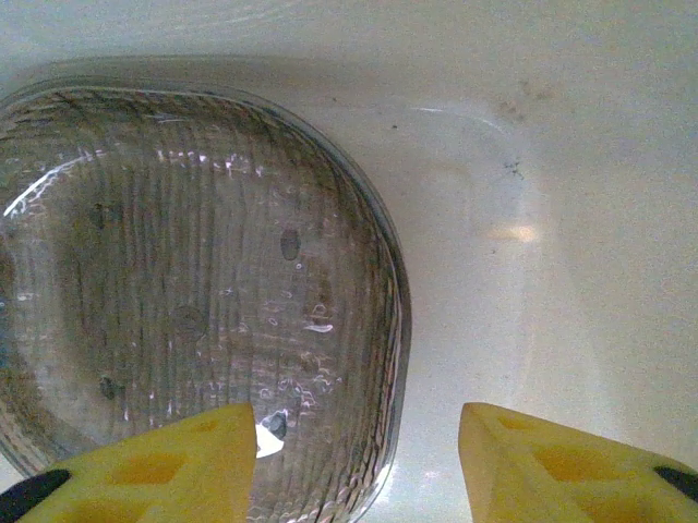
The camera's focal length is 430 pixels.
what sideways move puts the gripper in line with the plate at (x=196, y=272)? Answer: Maybe 0.053 m left.
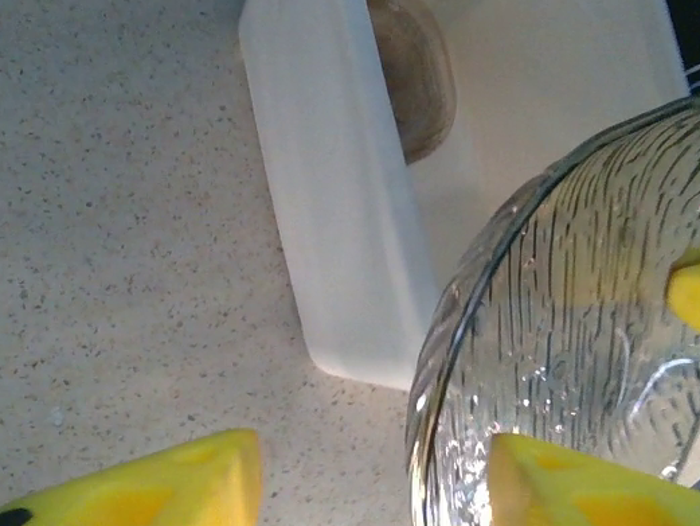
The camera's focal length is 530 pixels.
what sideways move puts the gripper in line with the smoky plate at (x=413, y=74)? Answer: Maybe 0.031 m right.
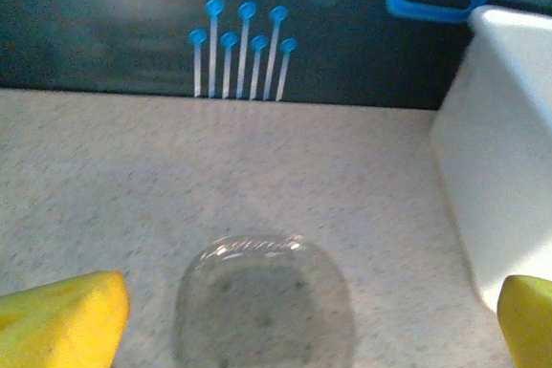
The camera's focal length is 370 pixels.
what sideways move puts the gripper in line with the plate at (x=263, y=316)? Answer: Maybe 0.040 m left.
